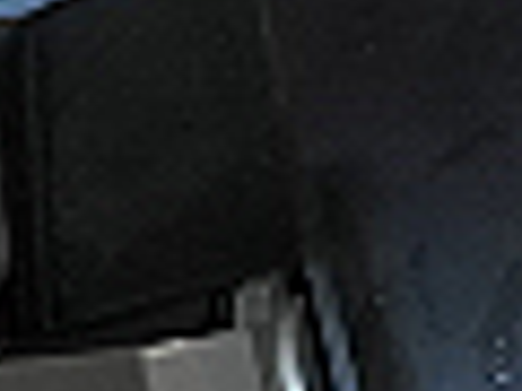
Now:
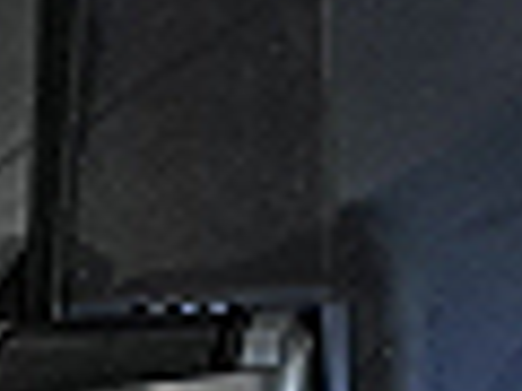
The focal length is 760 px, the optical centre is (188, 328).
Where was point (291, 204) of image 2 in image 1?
[259, 181]
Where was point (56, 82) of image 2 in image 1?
[13, 109]
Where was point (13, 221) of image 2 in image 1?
out of view
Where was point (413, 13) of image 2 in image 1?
out of view
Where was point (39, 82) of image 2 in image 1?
out of view
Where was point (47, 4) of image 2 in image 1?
out of view
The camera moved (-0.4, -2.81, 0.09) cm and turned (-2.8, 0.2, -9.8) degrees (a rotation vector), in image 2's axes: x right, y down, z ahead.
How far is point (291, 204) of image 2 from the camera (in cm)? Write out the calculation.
Match in image 1: (259, 181)
Lens distortion: small
With the camera's turn undone = (259, 181) rotated by (2.8, -0.2, 9.8) degrees = (284, 157)
Shift in y = 157 - 204 = -47 px
Pixels from centre = 157 - 328 = -171 px
Depth = (focal length * move down - pixels from centre * move ahead) / shift = (760 * (-2.81) - (-171) * 0.09) / (-47) = (-2135.6 - (-15.39)) / (-47) = -2120.21 / (-47) = 45.1 cm
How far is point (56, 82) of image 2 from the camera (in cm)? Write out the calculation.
Match in image 1: (13, 109)
Lens distortion: small
With the camera's turn undone = (13, 109) rotated by (2.8, -0.2, 9.8) degrees = (51, 41)
Shift in y = 41 - 82 = -41 px
Pixels from centre = 41 - 328 = -287 px
Depth = (focal length * move down - pixels from centre * move ahead) / shift = (760 * (-2.81) - (-287) * 0.09) / (-41) = (-2135.6 - (-25.83)) / (-41) = -2109.77 / (-41) = 51.5 cm
